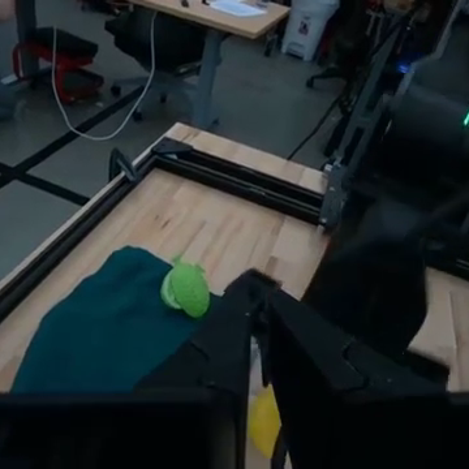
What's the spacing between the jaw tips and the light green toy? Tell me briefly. My estimate: 40.4 centimetres.
